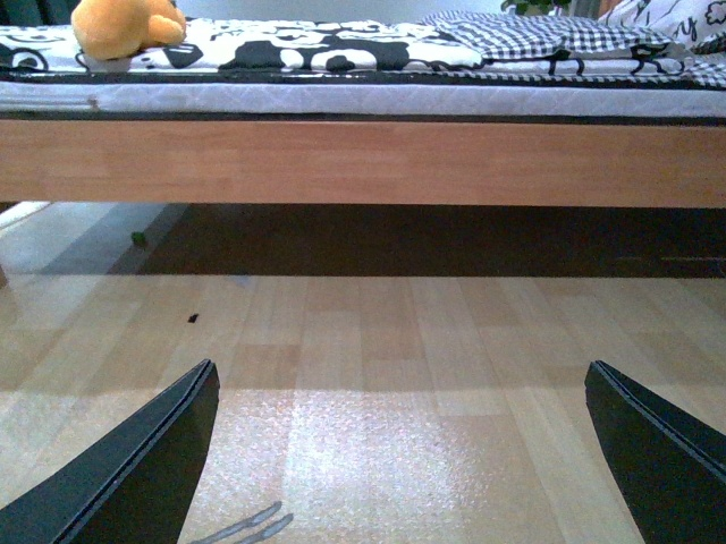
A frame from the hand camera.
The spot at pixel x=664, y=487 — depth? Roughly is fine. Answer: 8 centimeters.
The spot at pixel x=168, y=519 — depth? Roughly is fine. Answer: 8 centimeters.
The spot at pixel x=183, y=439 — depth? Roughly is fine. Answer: 8 centimeters.
